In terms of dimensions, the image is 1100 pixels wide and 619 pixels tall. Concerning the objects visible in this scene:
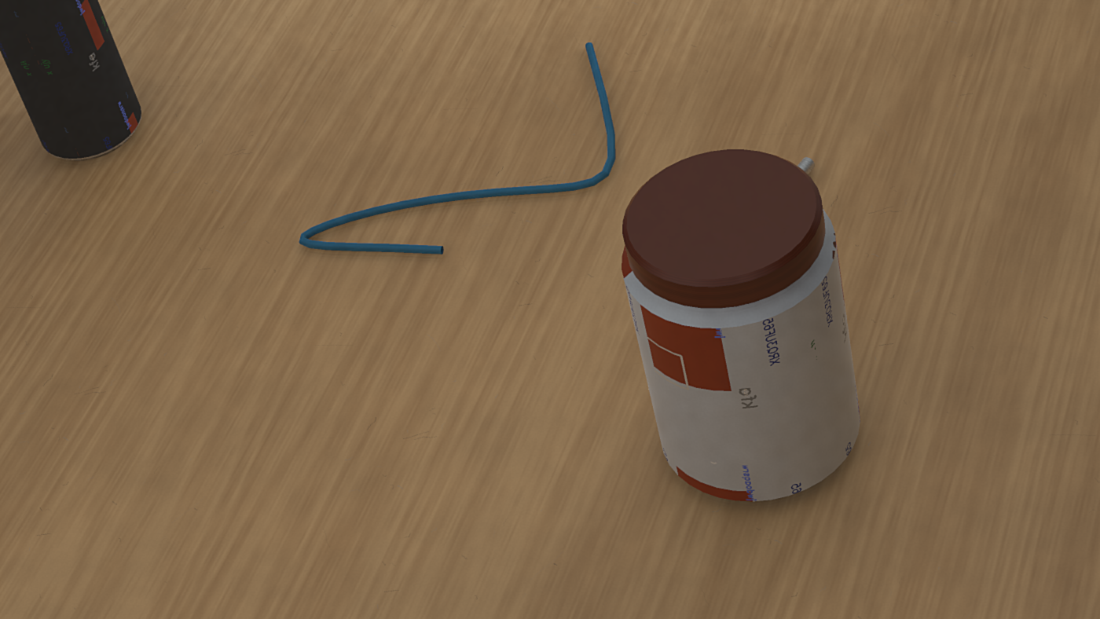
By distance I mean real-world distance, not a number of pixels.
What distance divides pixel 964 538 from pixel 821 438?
0.07 metres

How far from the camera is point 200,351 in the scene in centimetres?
103.6

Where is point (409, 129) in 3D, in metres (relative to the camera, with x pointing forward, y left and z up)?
(1.122, 0.069, 0.088)

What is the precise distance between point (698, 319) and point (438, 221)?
0.841 ft

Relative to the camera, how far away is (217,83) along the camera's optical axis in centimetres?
117.9

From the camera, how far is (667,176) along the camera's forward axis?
34.35 inches

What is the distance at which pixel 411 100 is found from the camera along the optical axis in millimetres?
1138

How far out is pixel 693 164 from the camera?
87.5 centimetres

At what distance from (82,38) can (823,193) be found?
0.36 meters

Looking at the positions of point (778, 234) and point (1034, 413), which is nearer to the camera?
point (778, 234)

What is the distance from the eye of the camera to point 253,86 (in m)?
1.17

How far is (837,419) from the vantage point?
0.89 m

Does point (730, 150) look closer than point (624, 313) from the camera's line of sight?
Yes

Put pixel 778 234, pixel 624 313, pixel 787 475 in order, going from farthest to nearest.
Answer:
pixel 624 313, pixel 787 475, pixel 778 234

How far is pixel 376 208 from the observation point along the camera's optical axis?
42.45 inches

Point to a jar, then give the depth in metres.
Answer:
(742, 324), 0.837 metres

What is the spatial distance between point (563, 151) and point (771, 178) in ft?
0.79

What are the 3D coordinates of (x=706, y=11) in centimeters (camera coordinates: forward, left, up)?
(114.5, -7.8, 14.9)
